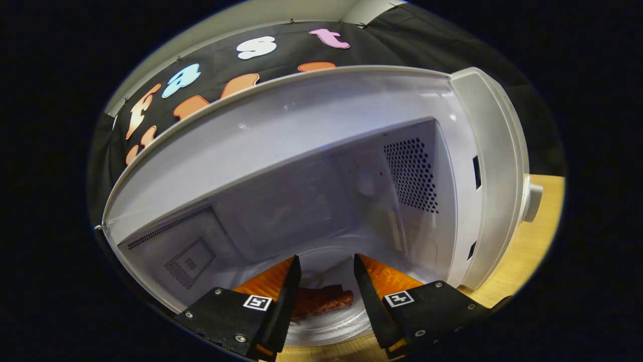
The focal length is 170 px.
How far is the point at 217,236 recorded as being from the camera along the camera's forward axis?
0.778ft

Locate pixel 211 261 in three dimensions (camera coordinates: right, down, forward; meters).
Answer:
(-0.200, 0.157, 0.205)

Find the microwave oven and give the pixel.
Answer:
[322, 151]

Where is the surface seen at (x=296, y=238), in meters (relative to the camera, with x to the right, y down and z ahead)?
(-0.048, 0.116, 0.285)

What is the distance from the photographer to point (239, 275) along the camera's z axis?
233 millimetres

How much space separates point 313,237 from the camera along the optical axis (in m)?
0.289

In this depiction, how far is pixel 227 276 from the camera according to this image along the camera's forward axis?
212 millimetres

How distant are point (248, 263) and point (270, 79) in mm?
630

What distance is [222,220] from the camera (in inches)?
9.66

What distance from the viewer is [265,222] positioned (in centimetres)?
26.8

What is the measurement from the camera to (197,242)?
0.192 meters

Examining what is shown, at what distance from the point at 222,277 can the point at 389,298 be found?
287mm

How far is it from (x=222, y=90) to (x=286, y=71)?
247 millimetres

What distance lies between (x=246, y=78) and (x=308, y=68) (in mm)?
238

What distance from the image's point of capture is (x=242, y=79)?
402 mm
